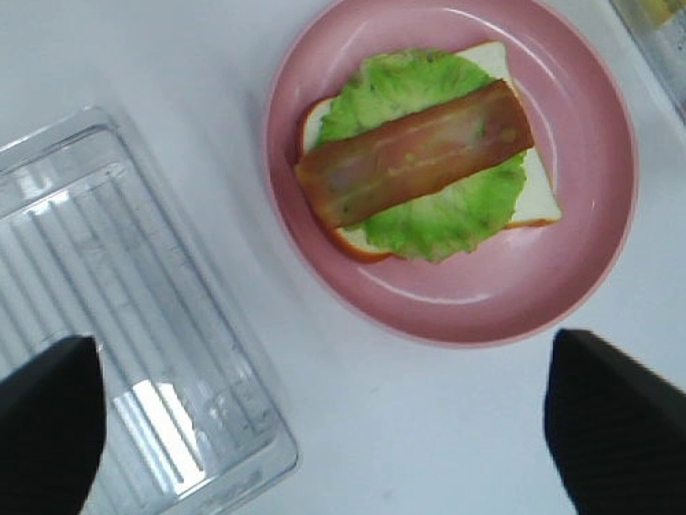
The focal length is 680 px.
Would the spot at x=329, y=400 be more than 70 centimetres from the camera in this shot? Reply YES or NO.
NO.
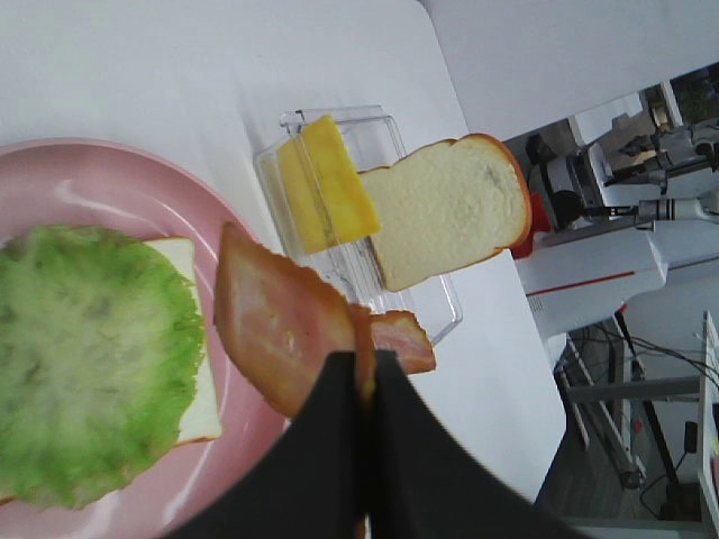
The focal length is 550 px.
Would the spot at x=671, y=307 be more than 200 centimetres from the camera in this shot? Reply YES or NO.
YES.
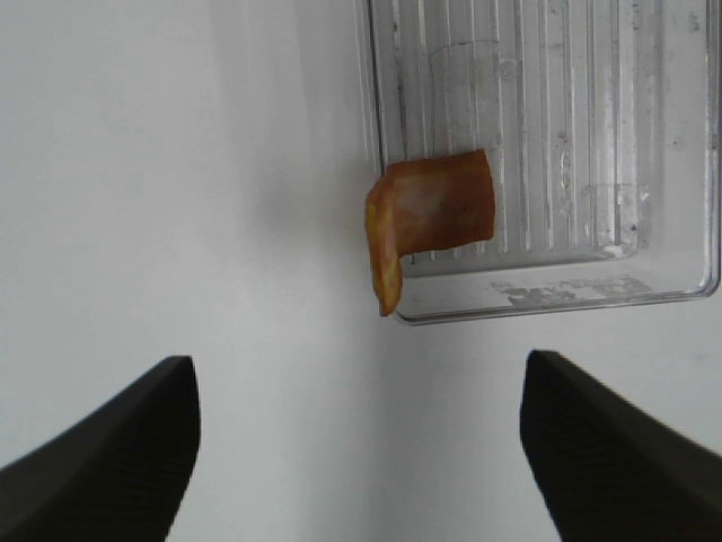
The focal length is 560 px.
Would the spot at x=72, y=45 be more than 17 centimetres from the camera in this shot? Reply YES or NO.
YES.
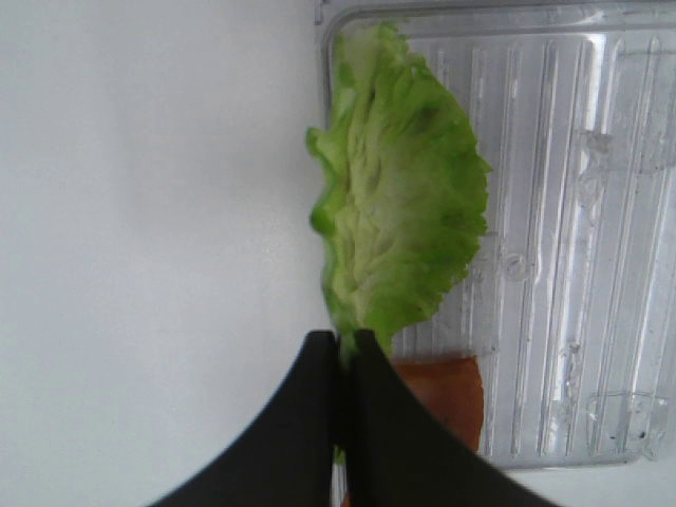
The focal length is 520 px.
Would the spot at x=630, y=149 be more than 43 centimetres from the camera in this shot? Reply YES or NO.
NO.
